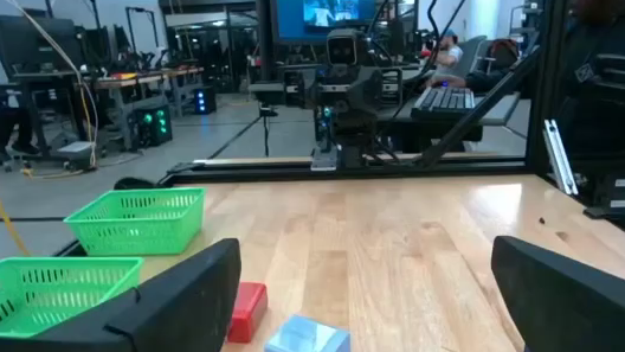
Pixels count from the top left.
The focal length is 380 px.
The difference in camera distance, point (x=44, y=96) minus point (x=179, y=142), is -0.7 m.
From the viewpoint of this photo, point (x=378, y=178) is 0.7 m away.
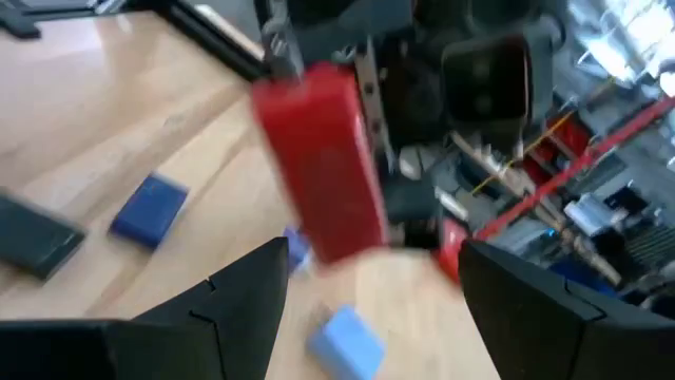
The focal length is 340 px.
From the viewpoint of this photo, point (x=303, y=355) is 0.3 m away.
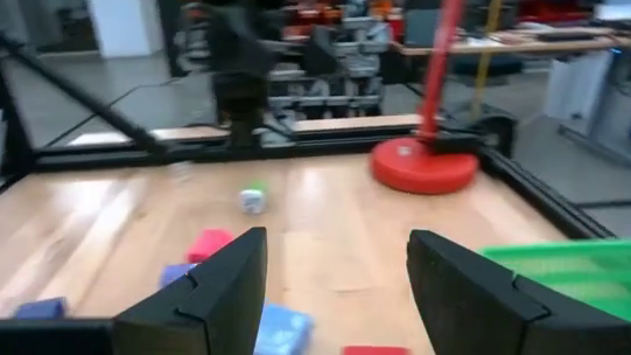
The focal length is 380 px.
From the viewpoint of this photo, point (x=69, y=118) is 3.4 m away.
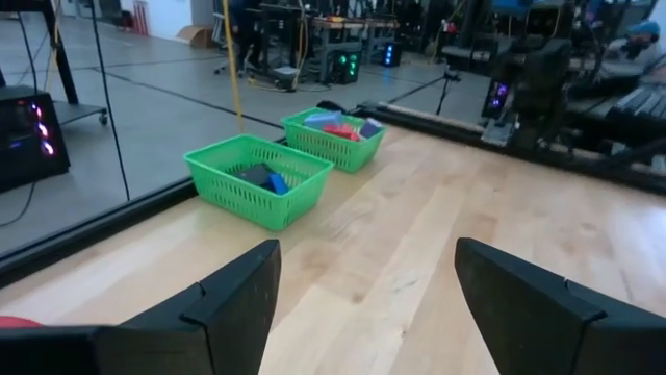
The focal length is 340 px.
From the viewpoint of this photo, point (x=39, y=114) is 1.9 m away.
